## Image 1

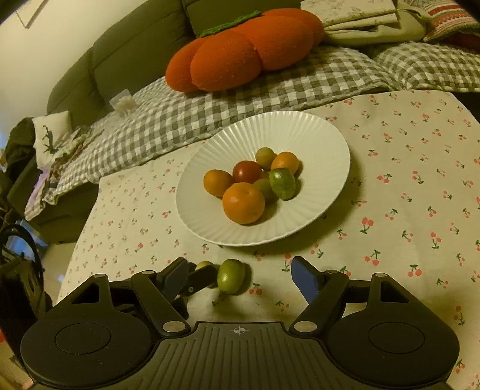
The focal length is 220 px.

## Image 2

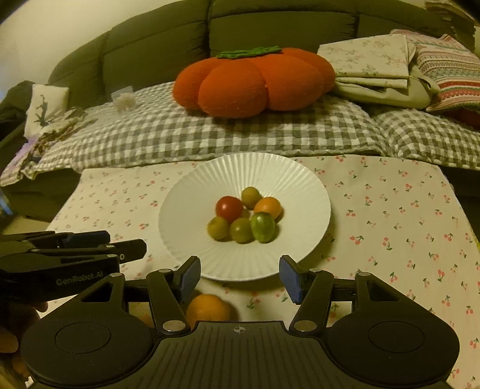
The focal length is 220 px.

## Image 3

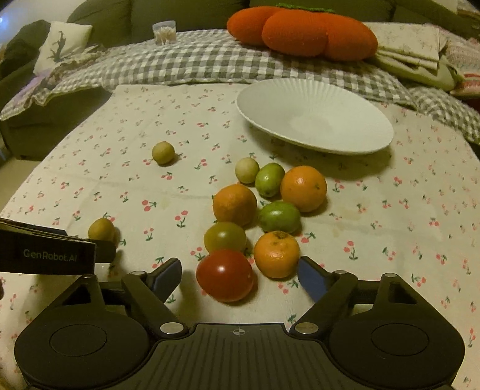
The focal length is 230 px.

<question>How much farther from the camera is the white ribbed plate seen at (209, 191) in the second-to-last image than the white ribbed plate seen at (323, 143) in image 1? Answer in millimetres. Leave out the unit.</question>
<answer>77</answer>
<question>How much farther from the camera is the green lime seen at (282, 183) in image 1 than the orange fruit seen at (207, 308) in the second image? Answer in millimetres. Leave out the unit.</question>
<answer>36</answer>
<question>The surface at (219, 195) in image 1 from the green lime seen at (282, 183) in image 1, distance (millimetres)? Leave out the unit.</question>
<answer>78</answer>
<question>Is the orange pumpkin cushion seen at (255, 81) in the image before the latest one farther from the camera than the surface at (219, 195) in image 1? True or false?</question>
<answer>True</answer>
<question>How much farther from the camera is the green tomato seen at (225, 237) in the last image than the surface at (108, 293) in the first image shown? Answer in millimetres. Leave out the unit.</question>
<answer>95</answer>
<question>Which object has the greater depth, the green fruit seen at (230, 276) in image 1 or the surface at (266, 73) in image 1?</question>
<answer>surface at (266, 73) in image 1</answer>
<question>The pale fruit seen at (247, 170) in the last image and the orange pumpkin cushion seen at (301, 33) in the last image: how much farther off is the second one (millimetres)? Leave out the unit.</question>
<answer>120</answer>
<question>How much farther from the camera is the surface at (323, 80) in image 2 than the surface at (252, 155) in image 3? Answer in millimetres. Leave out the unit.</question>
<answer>92</answer>
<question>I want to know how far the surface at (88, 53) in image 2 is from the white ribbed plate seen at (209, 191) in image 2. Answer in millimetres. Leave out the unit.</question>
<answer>1216</answer>
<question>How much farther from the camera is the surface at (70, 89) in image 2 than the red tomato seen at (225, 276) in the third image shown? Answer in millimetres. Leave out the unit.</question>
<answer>688</answer>
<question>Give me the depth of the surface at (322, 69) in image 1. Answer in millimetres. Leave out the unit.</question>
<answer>328</answer>
